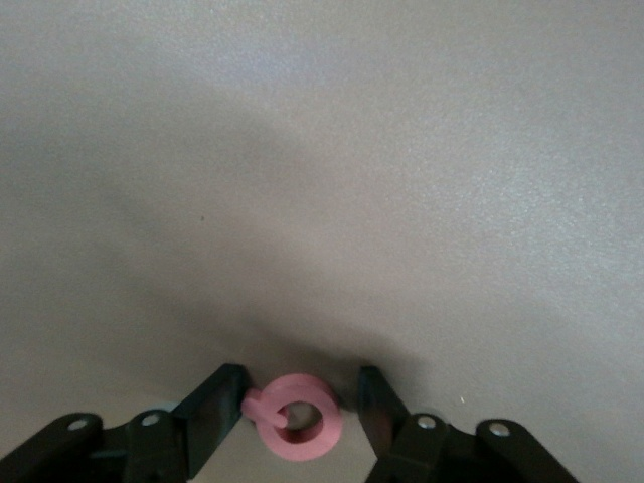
**How far does the spot at [147, 399] lie from the point of view of this shot? No need to be exact.**
15 cm

**What depth would a depth sensor at the camera report for the spot at [264, 190]? No need to be exact.**
13 cm

**Estimate, in the real 3D scene, the distance from the spot at [235, 171] to the spot at [291, 395]. No need to be exact.**
8 cm

